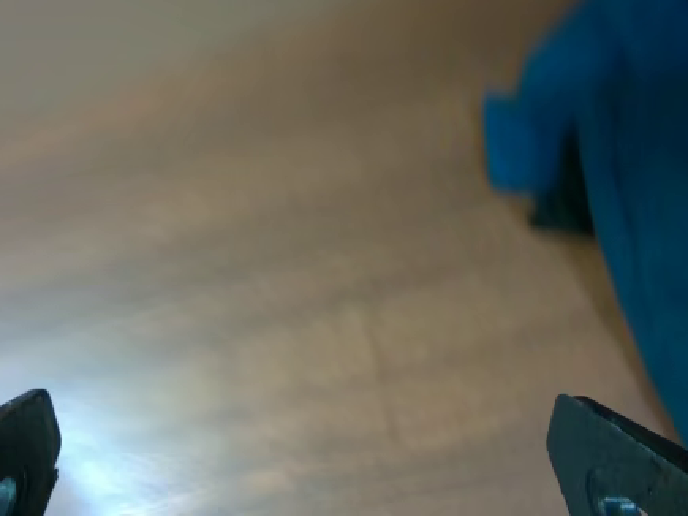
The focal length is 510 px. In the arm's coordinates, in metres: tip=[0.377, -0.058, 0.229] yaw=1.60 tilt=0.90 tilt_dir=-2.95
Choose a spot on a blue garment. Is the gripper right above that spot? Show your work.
Blue garment: pixel (676, 73)
Spot straight below the gripper: (394, 460)
Error right in the picture ≈ 0.205 m
Error up in the picture ≈ 0.237 m
Picture right, in the arm's axes = (cos(yaw), sin(yaw)) = (cos(1.60), sin(1.60)) = (-0.029, 1.000)
Picture up, in the arm's axes = (-sin(yaw), cos(yaw)) = (-1.000, -0.029)
Move = error right × picture right + error up × picture up = 0.205 × (-0.029, 1.000) + 0.237 × (-1.000, -0.029) = (-0.243, 0.198) m
Target = tip + move = (0.377, -0.058) + (-0.243, 0.198) = (0.134, 0.140) m
Distance to move = √((-0.243)² + 0.198²) = 0.313 m
Lined up (within 0.02 m)? 0.313 ≥ 0.02, so no
